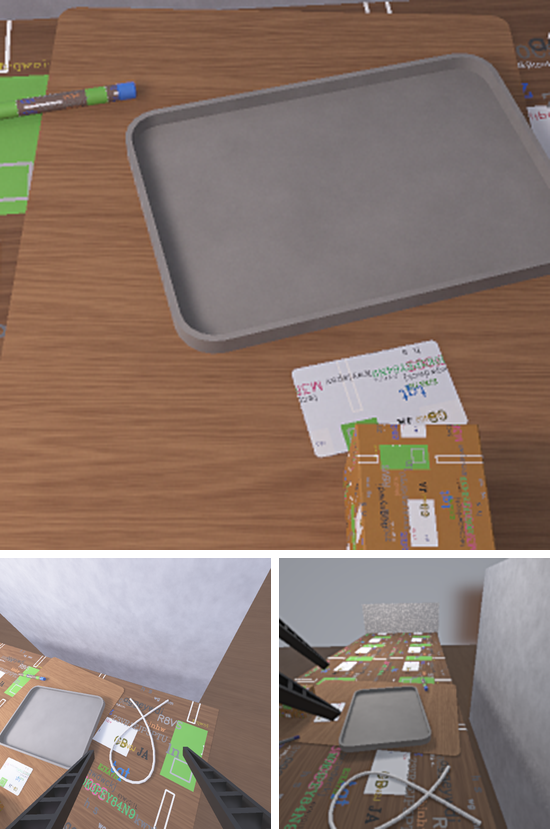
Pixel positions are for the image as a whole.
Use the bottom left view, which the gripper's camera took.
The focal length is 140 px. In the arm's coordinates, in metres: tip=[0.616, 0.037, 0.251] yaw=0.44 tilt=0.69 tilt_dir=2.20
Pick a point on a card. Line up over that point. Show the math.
Card: pixel (14, 776)
Spot straight below the gripper: (153, 762)
Offset right in the picture ≈ -0.324 m
Offset up in the picture ≈ -0.018 m
Picture right, in the arm's axes = (cos(yaw), sin(yaw)) = (cos(0.44), sin(0.44)) = (0.905, 0.426)
Picture up, in the arm's axes = (-sin(yaw), cos(yaw)) = (-0.426, 0.905)
Move = offset right × picture right + offset up × picture up = -0.324 × (0.905, 0.426) + (-0.018) × (-0.426, 0.905) = (-0.286, -0.154) m
New position = tip + move = (0.616, 0.037) + (-0.286, -0.154) = (0.330, -0.117) m
Distance to move = √((-0.286)² + (-0.154)²) = 0.325 m
Already lined up (within 0.02 m)? 0.325 ≥ 0.02, so no
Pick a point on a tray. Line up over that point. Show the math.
Tray: pixel (53, 725)
Spot straight below the gripper: (153, 762)
Offset right in the picture ≈ -0.253 m
Offset up in the picture ≈ 0.096 m
Picture right, in the arm's axes = (cos(yaw), sin(yaw)) = (cos(0.44), sin(0.44)) = (0.905, 0.426)
Picture up, in the arm's axes = (-sin(yaw), cos(yaw)) = (-0.426, 0.905)
Move = offset right × picture right + offset up × picture up = -0.253 × (0.905, 0.426) + 0.096 × (-0.426, 0.905) = (-0.270, -0.021) m
New position = tip + move = (0.616, 0.037) + (-0.270, -0.021) = (0.346, 0.016) m
Distance to move = √((-0.270)² + (-0.021)²) = 0.271 m
Already lined up (within 0.02 m)? 0.271 ≥ 0.02, so no
